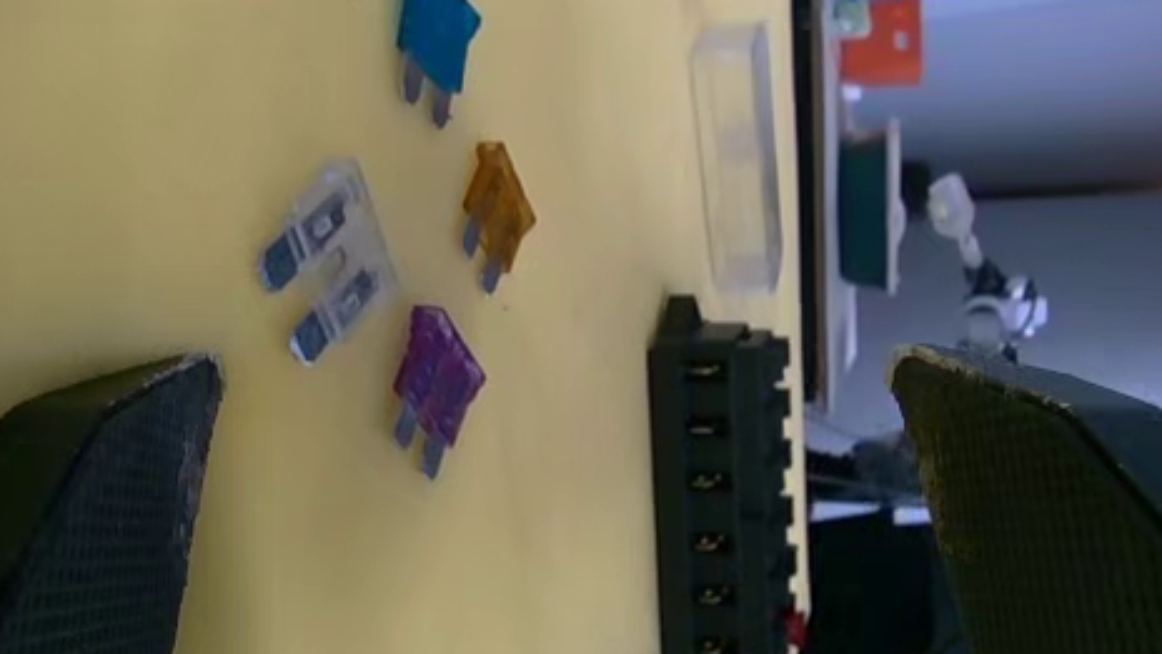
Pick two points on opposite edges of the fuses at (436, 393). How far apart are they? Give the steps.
True size: about 1.9 cm
Endpoints: (420, 457), (454, 323)
Size in pixels = sqrt((454 - 420)^2 + (457 - 323)^2) = 138 px
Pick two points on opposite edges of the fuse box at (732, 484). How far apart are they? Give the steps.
True size: about 3.7 cm
Endpoints: (654, 488), (784, 483)
Size in pixels = sqrt((784 - 654)^2 + (488 - 483)^2) = 130 px
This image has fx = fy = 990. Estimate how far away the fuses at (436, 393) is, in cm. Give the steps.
Distance = focal length * true size / size in pixels = 990 * 1.9 / 138 = 13.6 cm
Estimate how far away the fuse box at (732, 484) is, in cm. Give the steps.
Distance = focal length * true size / size in pixels = 990 * 3.7 / 130 = 28.2 cm
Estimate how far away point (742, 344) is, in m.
0.263
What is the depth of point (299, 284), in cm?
11.1
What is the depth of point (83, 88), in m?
0.083
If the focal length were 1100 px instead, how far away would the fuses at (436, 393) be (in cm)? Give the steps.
Distance = focal length * true size / size in pixels = 1100 * 1.9 / 138 = 15.1 cm
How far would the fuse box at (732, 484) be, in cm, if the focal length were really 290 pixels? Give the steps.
Distance = focal length * true size / size in pixels = 290 * 3.7 / 130 = 8.3 cm
